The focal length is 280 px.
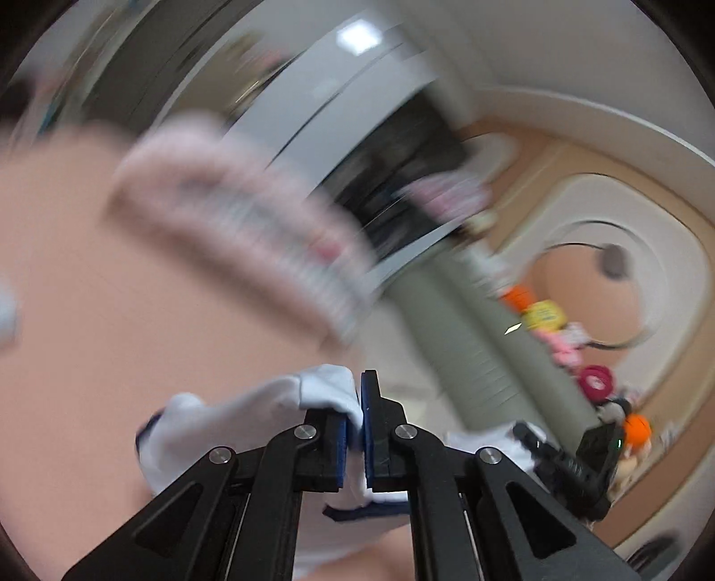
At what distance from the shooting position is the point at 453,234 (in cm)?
168.8

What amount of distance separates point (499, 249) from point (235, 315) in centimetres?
148.0

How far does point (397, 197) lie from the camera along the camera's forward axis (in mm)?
2122

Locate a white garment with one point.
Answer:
(250, 415)

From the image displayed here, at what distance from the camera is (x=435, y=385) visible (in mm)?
1207

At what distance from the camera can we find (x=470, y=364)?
1.174 metres

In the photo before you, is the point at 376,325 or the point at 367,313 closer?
the point at 367,313

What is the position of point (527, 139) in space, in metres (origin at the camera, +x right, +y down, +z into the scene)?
(1.400, -1.350, 1.640)

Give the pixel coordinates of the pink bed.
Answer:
(111, 321)

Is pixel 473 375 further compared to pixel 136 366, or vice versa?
pixel 473 375

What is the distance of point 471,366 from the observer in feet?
3.830

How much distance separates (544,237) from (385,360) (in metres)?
1.171

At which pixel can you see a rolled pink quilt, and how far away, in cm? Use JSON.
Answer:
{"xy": [250, 233], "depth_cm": 68.8}

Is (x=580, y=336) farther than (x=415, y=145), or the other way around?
(x=415, y=145)

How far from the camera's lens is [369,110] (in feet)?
5.169

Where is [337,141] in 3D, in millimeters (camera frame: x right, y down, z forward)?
(-129, -1130, 1677)

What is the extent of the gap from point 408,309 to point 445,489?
150.1 centimetres

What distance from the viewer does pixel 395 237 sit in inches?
94.18

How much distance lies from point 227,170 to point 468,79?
2.455 metres

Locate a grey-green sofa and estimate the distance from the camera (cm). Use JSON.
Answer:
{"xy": [469, 358], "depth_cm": 119.7}

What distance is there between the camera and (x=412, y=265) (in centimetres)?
171.1
